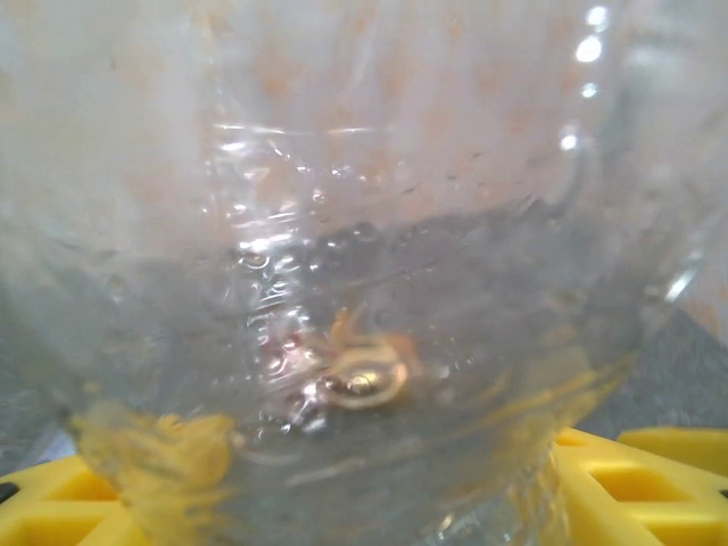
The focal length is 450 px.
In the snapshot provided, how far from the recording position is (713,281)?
0.638 meters

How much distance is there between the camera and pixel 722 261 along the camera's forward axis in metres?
0.624

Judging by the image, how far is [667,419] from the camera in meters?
0.484

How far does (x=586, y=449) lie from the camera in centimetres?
7.7

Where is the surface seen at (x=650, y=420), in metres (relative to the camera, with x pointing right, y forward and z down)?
(0.316, 0.481, 0.159)

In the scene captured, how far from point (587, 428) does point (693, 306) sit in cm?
35.2

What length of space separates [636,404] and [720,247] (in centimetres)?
30.1

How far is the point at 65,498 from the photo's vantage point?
0.066 metres

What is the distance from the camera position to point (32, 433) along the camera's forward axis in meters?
0.373

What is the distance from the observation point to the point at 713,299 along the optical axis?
2.103 ft

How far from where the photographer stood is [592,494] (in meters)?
0.062

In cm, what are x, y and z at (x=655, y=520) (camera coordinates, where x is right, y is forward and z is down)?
(3.9, 5.8, 3.2)

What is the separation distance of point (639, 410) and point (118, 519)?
0.562 metres

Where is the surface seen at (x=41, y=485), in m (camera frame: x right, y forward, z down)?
(-0.046, 0.065, 0.031)

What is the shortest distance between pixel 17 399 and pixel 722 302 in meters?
0.857

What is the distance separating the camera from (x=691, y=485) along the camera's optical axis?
66mm
